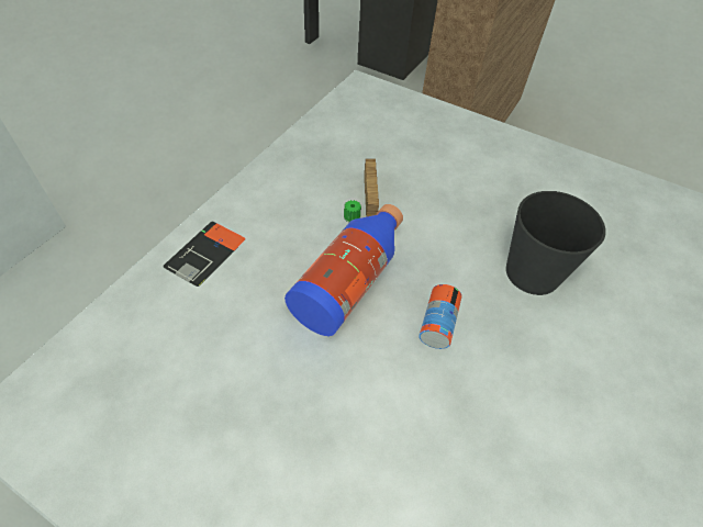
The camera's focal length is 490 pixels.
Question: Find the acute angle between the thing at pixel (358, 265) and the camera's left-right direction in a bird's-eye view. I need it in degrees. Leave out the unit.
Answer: 58

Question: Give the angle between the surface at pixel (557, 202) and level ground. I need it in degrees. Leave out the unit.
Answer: 81

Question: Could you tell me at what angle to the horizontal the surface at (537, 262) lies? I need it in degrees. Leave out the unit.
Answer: 81

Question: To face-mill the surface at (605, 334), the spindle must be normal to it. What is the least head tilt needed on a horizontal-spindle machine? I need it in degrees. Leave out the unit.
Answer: 90

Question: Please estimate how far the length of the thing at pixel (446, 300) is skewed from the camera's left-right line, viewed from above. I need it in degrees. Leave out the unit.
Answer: 71

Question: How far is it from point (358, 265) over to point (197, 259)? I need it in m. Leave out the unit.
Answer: 0.199

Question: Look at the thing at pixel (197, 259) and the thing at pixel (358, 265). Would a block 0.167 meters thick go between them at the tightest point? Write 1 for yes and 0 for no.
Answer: 0

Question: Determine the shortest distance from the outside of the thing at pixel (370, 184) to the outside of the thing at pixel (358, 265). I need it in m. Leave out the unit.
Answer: 0.010

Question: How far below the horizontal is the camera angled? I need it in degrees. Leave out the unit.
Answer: 52

